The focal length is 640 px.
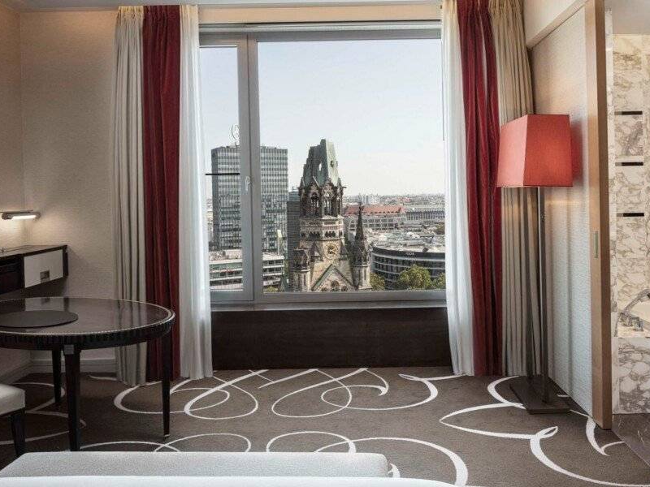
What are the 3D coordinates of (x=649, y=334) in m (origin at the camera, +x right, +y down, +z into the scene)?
(1.72, 0.48, 3.38)

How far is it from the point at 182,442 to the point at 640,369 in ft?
7.76

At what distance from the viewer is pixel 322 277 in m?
4.47

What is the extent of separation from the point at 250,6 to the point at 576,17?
202 centimetres

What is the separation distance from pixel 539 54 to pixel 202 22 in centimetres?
216

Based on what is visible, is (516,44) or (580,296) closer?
(580,296)

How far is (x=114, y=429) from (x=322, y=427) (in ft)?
3.44

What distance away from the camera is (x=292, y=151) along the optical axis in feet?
14.5

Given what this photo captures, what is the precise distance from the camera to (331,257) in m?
4.47

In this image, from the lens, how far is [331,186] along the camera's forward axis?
4.44 meters

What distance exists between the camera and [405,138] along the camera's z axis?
14.5ft

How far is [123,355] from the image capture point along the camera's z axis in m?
4.11

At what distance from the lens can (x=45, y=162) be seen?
4323 mm

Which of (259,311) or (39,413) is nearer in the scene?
(39,413)

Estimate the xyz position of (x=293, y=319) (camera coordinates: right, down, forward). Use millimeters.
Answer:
(-210, 510, 4320)

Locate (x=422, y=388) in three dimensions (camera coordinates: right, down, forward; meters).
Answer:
(0.59, 0.87, 3.87)

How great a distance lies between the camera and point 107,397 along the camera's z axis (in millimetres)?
3794

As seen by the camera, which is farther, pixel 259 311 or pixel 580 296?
pixel 259 311

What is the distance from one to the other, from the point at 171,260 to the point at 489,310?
2.08 metres

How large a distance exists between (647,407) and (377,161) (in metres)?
2.22

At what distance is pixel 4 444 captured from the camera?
9.96ft
